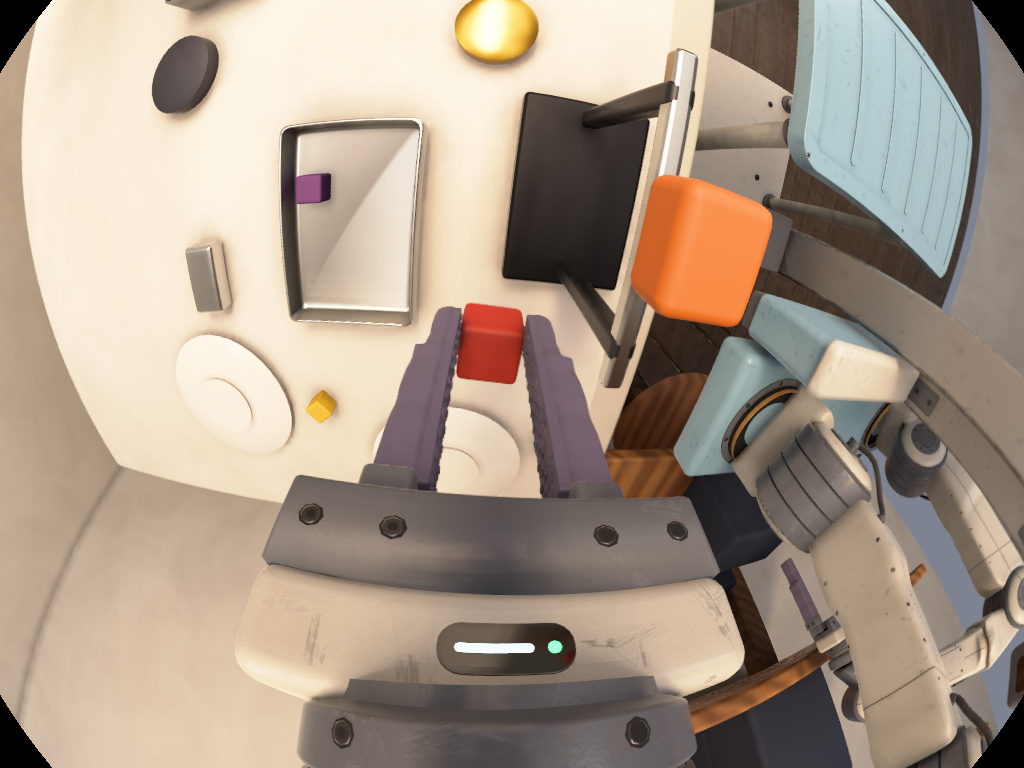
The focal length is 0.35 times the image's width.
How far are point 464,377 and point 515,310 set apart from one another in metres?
0.043

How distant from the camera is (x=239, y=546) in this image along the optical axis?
983 millimetres

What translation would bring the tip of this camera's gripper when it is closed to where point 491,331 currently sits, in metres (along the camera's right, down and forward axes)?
(0.000, 0.003, -0.005)

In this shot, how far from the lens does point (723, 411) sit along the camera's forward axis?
0.329 meters

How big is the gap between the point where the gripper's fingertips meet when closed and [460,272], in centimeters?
24.5

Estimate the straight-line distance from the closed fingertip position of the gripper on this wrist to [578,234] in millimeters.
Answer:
235

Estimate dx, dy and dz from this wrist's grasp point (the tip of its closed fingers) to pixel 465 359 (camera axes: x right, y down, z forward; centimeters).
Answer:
(-1.3, 1.5, 0.2)

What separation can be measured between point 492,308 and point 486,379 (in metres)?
0.036

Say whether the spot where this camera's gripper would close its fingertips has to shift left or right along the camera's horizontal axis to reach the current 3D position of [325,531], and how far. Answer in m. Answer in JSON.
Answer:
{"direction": "left", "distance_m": 0.022}

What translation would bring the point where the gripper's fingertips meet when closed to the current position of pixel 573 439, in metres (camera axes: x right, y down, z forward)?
(0.025, 0.041, -0.072)

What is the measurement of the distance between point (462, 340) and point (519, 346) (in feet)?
0.086

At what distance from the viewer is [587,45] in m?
0.246

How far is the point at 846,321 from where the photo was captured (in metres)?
0.295

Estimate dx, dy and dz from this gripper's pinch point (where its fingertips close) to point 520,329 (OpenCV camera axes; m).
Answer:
(0.013, 0.002, -0.002)

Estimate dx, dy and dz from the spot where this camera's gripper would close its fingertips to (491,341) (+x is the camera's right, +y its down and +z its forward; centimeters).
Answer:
(0.0, 0.7, -0.3)

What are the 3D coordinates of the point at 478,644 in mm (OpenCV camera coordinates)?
(-4, 35, 39)

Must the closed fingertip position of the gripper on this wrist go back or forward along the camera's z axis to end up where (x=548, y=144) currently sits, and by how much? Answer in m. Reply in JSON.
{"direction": "forward", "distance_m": 0.126}

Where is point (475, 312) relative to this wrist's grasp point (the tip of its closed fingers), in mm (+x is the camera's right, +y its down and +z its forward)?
(-9, -8, 5)

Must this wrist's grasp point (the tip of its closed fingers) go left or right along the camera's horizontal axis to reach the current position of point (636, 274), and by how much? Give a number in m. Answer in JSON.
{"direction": "right", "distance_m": 0.066}

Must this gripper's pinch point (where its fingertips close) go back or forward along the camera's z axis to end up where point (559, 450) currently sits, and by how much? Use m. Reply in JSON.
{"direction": "back", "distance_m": 0.074}
